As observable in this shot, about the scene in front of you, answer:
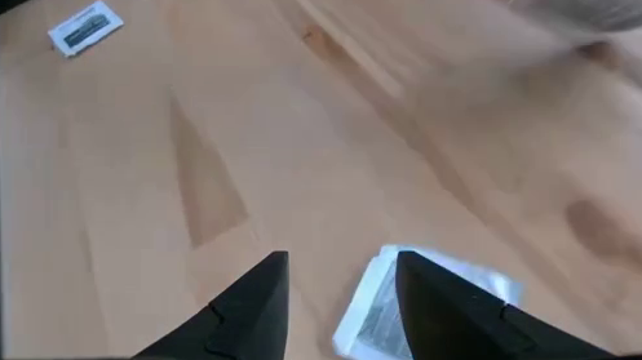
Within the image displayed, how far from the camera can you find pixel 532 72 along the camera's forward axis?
211 millimetres

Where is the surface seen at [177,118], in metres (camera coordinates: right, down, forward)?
(-0.086, -0.037, 0.251)

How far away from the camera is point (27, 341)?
18.8 centimetres

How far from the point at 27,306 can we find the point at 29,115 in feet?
0.497

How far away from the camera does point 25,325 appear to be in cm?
19.2

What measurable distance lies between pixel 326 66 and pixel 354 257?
0.121m

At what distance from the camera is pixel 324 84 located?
238mm

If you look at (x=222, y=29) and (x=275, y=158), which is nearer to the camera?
(x=275, y=158)

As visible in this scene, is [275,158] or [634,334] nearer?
[634,334]

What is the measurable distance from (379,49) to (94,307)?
20.1cm

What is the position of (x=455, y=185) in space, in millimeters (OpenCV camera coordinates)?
(59, 2, 186)

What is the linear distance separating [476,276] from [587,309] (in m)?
0.038

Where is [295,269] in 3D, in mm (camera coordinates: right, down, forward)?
(-11, 38, 180)

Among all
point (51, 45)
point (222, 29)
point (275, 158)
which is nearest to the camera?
point (275, 158)

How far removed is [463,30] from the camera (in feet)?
0.781

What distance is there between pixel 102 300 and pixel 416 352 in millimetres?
161

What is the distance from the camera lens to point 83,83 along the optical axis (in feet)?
0.964

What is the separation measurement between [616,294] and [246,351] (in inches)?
5.71

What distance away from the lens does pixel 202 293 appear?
0.182m

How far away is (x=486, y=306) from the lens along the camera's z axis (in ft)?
0.240

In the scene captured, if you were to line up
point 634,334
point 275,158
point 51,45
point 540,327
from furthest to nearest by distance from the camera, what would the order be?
point 51,45, point 275,158, point 634,334, point 540,327

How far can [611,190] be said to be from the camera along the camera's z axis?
169mm

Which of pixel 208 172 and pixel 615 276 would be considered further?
pixel 208 172
